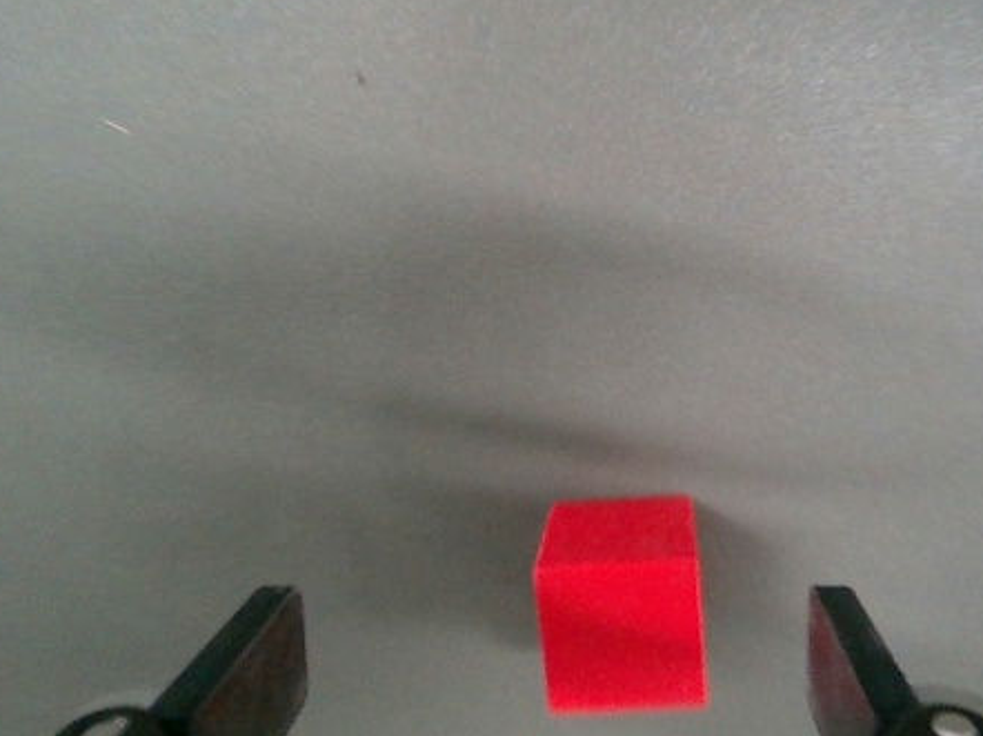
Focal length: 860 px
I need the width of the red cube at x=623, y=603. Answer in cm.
3.5

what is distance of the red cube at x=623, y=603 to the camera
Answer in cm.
18.1

